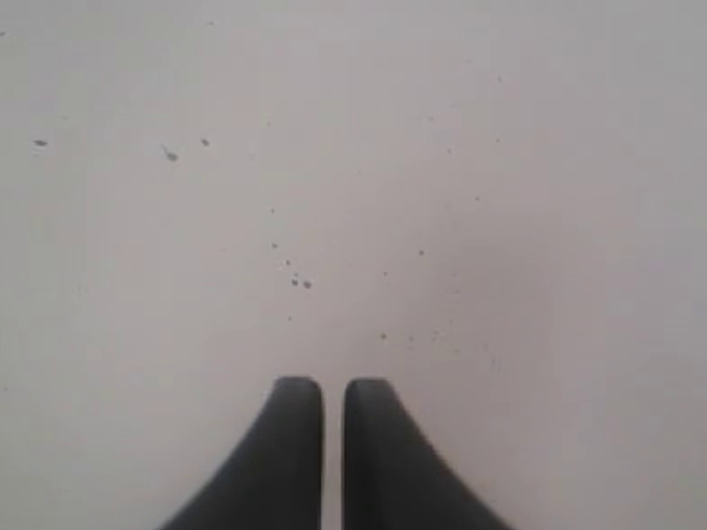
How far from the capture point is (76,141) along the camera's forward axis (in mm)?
221

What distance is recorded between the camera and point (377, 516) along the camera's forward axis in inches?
3.15

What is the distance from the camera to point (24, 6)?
22.6 cm

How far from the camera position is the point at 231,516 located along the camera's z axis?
0.258 feet

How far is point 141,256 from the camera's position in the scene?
0.218 meters

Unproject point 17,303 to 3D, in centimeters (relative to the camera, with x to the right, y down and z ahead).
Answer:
(-8.1, 0.9, 21.5)

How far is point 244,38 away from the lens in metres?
0.228

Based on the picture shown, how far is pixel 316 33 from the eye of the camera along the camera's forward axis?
23.0 centimetres

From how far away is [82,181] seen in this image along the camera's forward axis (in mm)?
220

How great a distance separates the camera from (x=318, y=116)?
0.741 feet
